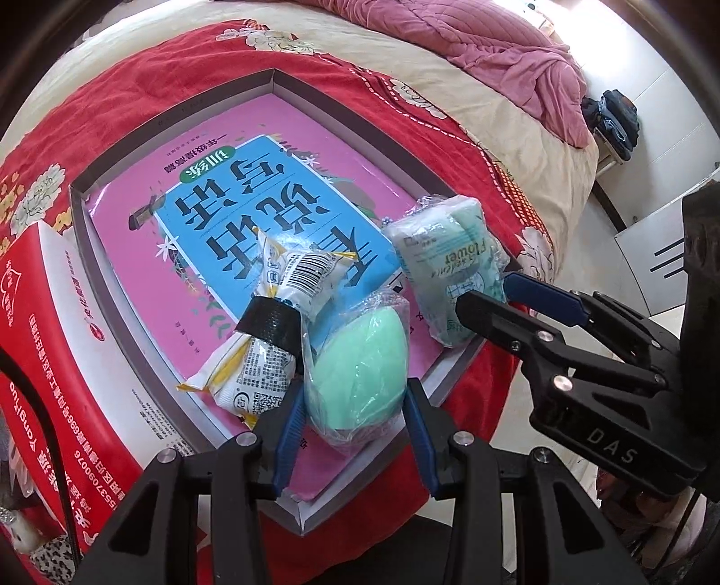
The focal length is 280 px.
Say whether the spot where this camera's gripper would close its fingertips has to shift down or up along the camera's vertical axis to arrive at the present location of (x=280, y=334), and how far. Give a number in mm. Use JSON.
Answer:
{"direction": "up", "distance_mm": 26}

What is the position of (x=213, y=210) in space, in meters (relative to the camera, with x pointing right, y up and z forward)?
(-0.101, 0.073, 0.165)

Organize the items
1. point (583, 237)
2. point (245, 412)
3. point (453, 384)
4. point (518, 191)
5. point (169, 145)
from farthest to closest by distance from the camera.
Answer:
point (583, 237), point (518, 191), point (169, 145), point (453, 384), point (245, 412)

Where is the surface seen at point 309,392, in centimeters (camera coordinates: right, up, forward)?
(-2.0, -3.2, 10.9)

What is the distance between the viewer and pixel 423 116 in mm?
246

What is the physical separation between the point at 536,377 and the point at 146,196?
26.5 centimetres

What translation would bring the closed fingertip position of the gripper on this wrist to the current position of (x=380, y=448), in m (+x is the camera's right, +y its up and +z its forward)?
(0.013, -0.037, 0.005)

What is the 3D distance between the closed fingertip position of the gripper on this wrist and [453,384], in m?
0.055

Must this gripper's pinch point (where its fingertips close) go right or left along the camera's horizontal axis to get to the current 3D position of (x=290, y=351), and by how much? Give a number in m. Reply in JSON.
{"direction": "left", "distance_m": 0.031}

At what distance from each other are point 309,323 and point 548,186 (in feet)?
1.200

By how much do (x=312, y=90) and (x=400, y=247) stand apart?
188 mm

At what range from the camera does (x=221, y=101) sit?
0.180 meters

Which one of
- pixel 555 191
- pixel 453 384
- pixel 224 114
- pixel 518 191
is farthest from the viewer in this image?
pixel 555 191

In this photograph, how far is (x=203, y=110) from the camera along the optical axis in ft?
0.568

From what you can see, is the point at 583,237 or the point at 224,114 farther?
the point at 583,237

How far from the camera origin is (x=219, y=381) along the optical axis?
0.115 meters

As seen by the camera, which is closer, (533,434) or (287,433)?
(287,433)

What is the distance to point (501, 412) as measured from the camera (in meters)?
0.194

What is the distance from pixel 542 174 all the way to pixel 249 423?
0.434 m

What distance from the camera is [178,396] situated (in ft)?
0.410

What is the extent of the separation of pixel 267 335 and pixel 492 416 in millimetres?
176

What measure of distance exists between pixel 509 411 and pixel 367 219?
2.653 ft

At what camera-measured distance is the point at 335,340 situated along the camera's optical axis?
0.377 feet

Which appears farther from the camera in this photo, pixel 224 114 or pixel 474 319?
pixel 224 114

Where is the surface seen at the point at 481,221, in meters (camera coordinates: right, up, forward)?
(0.064, 0.049, 0.128)

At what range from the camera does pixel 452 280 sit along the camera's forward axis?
0.434 feet

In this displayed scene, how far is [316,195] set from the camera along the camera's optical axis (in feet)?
0.613
